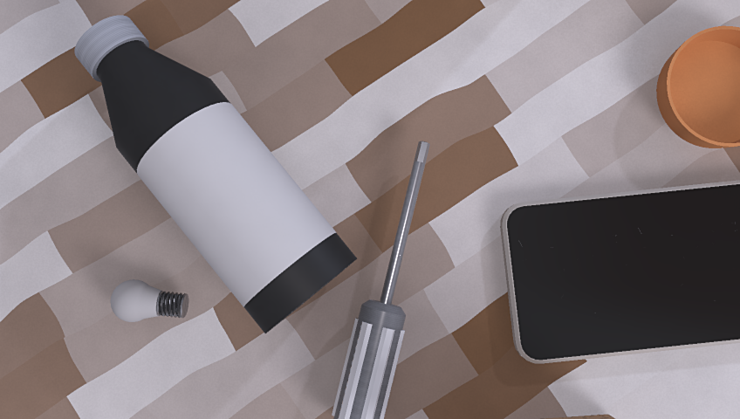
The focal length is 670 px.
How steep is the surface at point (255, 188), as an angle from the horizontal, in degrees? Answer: approximately 27°
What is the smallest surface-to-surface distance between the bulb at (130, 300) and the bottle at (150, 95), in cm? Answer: approximately 2.3cm
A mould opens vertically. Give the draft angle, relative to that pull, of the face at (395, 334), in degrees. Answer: approximately 37°
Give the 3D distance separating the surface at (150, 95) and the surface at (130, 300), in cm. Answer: approximately 9.5cm
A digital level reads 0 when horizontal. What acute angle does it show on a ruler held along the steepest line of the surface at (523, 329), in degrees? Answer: approximately 2°
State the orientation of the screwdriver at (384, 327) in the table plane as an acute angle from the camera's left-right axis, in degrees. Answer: approximately 76°
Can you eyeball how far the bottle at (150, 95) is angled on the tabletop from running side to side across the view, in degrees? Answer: approximately 51°
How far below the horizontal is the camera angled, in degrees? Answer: approximately 86°
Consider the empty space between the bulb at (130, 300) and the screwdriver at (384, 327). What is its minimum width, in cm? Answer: approximately 7.8cm
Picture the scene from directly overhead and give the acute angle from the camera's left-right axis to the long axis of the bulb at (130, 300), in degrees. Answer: approximately 5°
